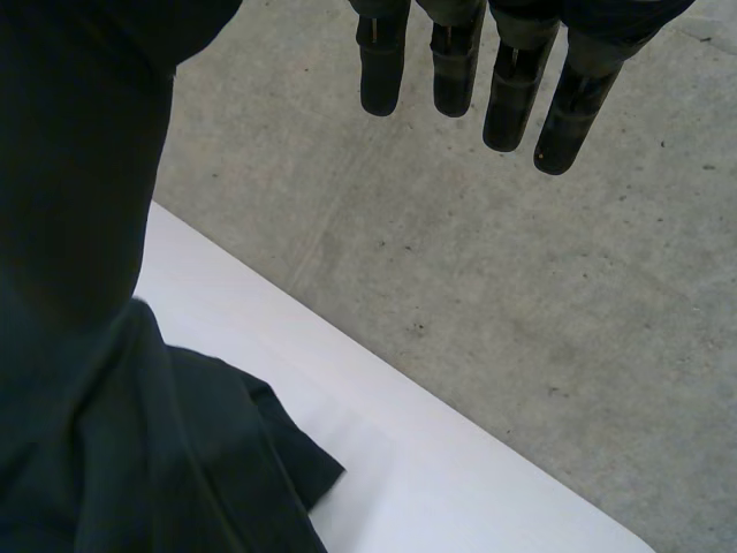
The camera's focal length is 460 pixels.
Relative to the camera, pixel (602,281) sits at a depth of 58.7 cm.
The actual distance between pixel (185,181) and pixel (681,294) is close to 75.6 cm.
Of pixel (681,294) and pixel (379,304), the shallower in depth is pixel (681,294).
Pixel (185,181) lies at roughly 77.7 cm from the camera.
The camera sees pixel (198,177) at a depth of 76.8 cm.
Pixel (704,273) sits 54.6 cm from the camera.
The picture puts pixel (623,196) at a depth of 56.4 cm.
